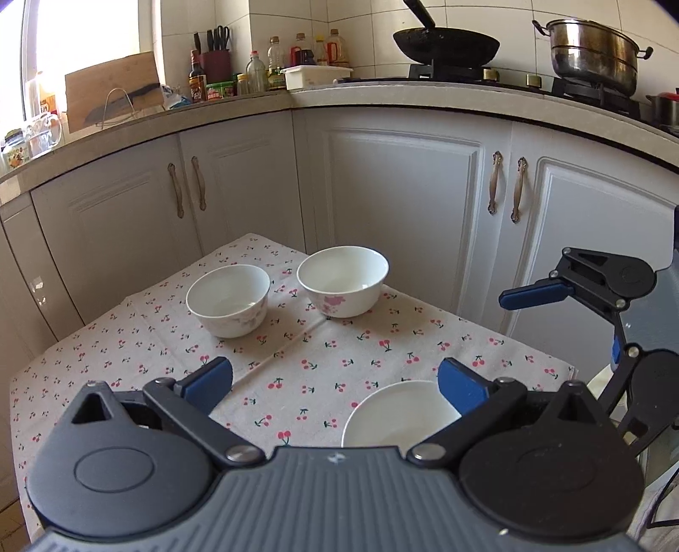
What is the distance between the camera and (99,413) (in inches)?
2.79

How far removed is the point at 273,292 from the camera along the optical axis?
0.444 meters

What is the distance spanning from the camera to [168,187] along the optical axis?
2.163 ft

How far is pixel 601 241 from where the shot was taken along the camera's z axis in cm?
46.9

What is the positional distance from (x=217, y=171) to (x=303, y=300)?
1.718 ft

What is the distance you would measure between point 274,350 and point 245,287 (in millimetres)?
110

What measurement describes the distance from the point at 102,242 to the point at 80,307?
0.164m

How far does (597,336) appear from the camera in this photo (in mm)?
549

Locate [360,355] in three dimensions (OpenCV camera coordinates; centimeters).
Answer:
(2.6, 7.7, 34.1)

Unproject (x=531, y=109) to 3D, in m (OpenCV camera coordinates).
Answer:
(0.353, -0.318, 0.425)

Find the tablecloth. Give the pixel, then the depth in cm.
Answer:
(323,361), 33.7 cm

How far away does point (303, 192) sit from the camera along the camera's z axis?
39.42 inches

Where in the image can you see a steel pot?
(594, 51)

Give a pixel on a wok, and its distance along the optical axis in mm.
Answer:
(446, 43), 585 mm

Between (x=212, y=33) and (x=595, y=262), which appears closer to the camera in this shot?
(x=595, y=262)

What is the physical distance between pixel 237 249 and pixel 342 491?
55.8 centimetres

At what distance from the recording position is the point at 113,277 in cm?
61.4

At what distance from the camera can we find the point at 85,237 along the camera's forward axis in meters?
0.530

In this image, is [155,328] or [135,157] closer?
[155,328]

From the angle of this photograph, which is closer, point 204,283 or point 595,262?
point 595,262
